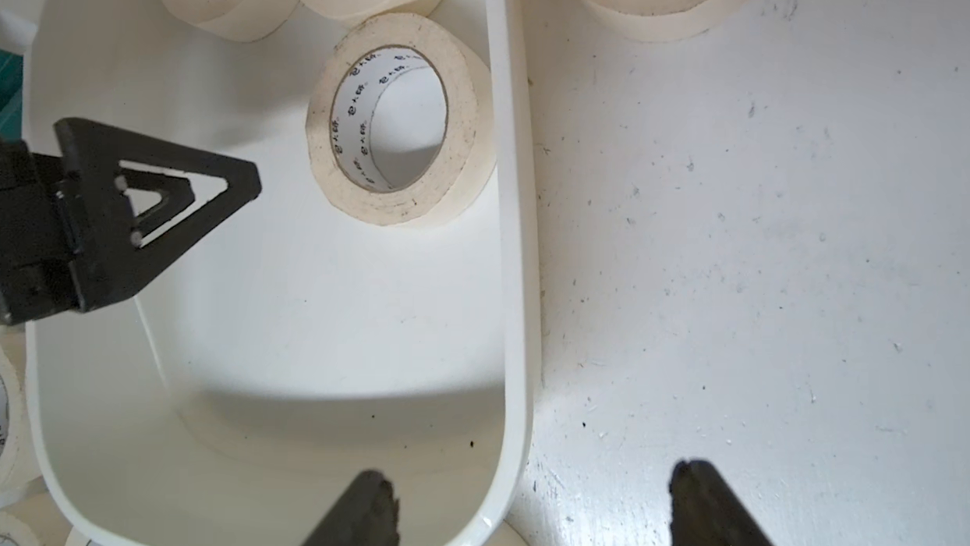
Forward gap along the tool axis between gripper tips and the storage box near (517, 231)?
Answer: About 5.0 in.
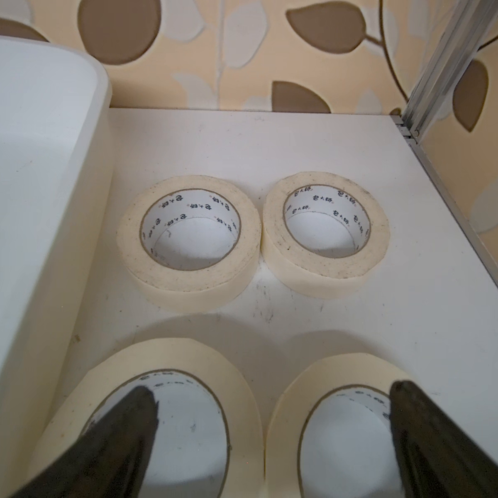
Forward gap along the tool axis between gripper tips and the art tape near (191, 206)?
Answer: About 7.6 in.
